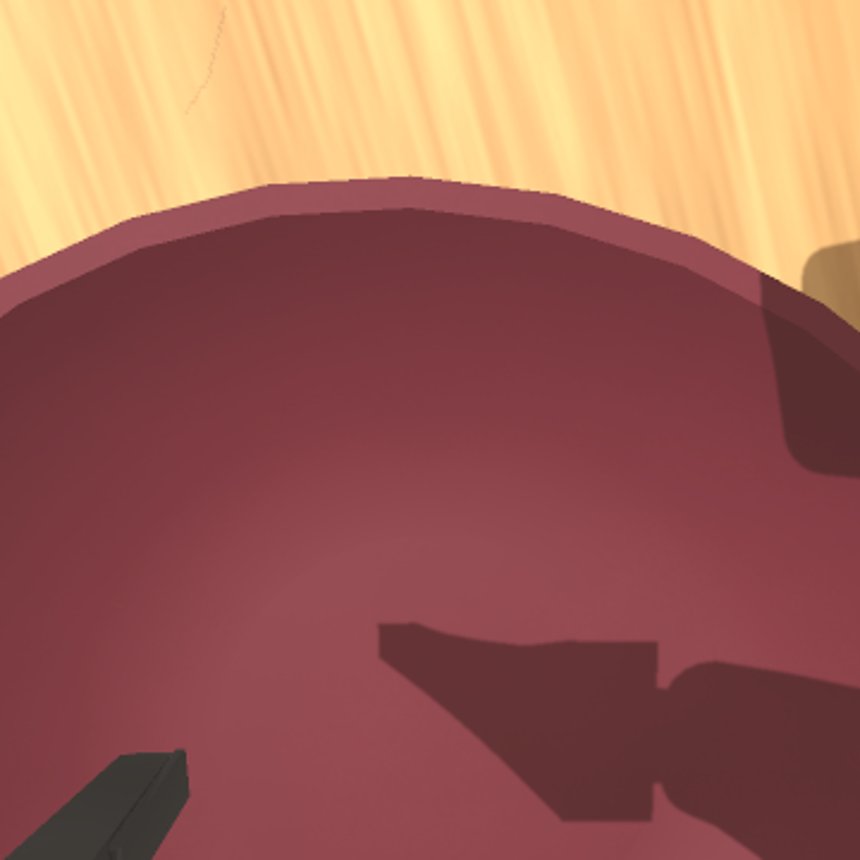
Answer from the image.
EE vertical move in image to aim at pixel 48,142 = Up
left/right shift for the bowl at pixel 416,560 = Left by 0.027 meters
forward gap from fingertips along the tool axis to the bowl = 0.044 meters
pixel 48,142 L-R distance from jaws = Left by 0.078 meters
